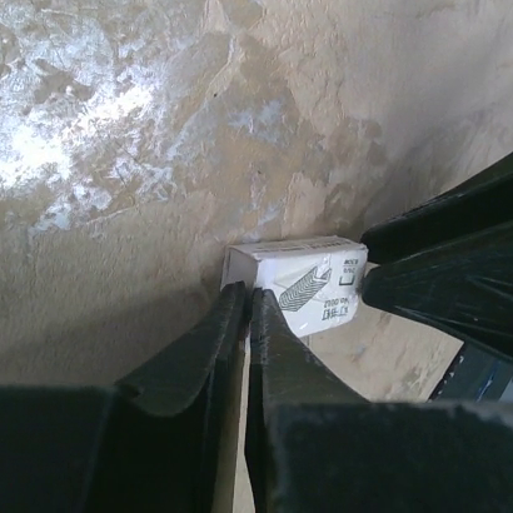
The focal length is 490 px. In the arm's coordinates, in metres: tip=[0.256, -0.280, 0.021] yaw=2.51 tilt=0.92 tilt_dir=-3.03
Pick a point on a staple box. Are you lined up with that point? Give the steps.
Staple box: pixel (308, 283)
Spot straight below the gripper: (223, 285)
Offset right in the image ≈ 0.023 m
Offset up in the image ≈ -0.001 m
Image right, in the arm's axes = (cos(yaw), sin(yaw)) = (cos(2.51), sin(2.51)) = (-0.807, 0.590)
Image up, in the arm's axes = (-sin(yaw), cos(yaw)) = (-0.590, -0.807)
Move = offset right × image right + offset up × image up = 0.023 × (-0.807, 0.590) + (-0.001) × (-0.590, -0.807) = (-0.018, 0.014) m
Goal = tip + move = (0.256, -0.280) + (-0.018, 0.014) = (0.238, -0.266) m
Distance to move = √((-0.018)² + 0.014²) = 0.023 m
Lined up (within 0.02 m)? 0.023 ≥ 0.02, so no
